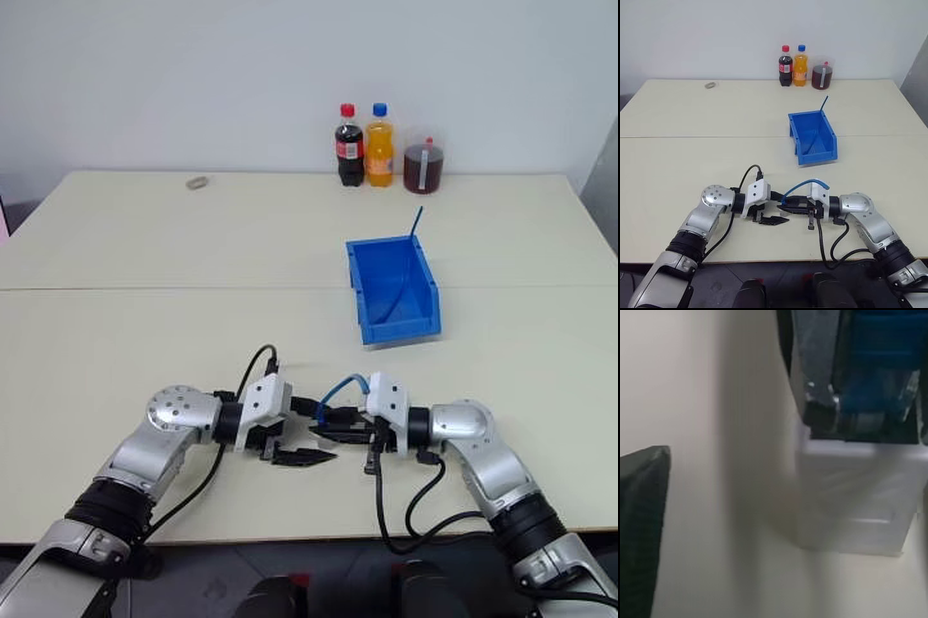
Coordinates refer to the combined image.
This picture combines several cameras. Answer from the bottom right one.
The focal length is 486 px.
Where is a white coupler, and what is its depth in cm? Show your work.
Pixel: (861, 495)
Opposite edges: (795, 484), (917, 505)
Size in pixels = √((917 − 795)² + (505 − 484)²) = 124 px
Physical size ≈ 2.2 cm
Depth = focal length × physical size / size in pixels = 486 × 2.2 / 124 = 8.6 cm
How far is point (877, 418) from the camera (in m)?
0.072
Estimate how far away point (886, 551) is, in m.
0.094
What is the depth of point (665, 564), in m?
0.093
